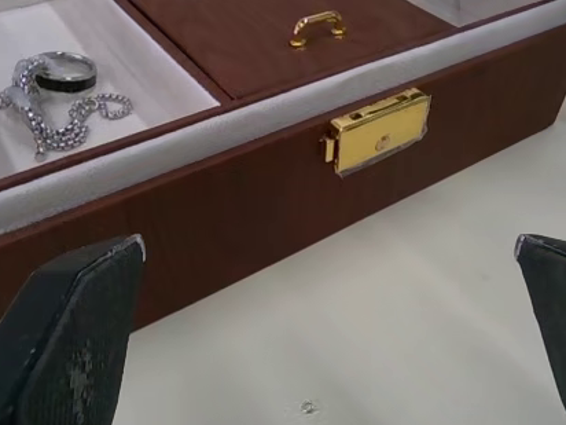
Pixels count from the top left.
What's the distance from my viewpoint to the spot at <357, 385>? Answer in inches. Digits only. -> 5.7
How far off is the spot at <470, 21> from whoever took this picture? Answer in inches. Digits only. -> 9.3
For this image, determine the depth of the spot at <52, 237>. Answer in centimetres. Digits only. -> 11.6
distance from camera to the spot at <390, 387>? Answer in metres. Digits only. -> 0.145
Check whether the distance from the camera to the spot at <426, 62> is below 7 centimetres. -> nope
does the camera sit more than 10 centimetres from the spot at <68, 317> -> nope
